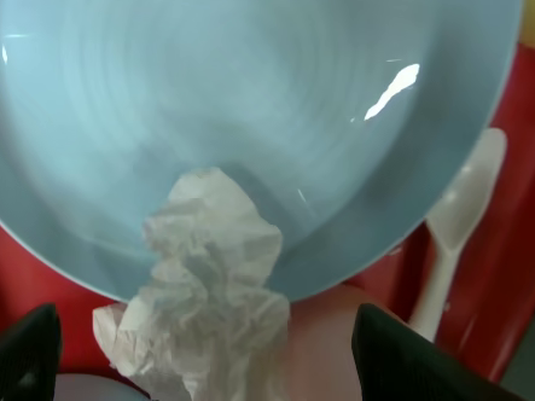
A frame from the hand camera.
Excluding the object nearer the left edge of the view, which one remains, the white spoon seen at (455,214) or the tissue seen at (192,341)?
the white spoon
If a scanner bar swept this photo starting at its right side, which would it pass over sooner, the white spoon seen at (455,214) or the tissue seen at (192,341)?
the white spoon
